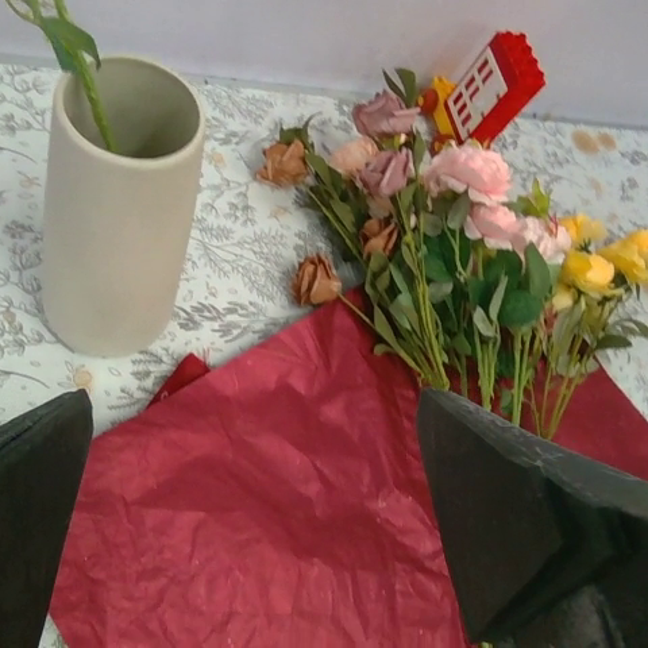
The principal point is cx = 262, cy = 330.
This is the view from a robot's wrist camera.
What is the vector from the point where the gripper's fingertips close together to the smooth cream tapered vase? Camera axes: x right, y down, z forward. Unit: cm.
(-6.6, -8.3, 12.7)
